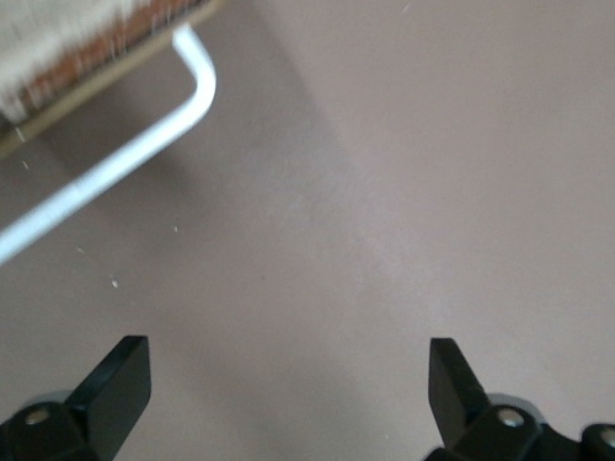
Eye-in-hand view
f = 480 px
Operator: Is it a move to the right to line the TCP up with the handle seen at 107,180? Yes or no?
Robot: No
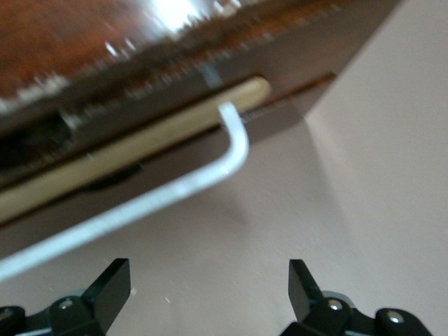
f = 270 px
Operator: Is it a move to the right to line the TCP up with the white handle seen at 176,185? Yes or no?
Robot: No
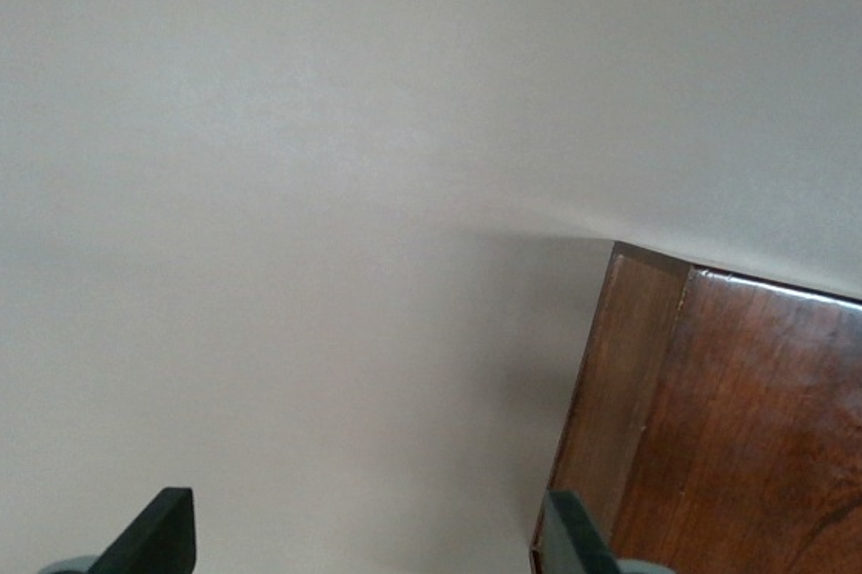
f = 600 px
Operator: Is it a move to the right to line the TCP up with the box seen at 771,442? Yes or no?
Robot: Yes
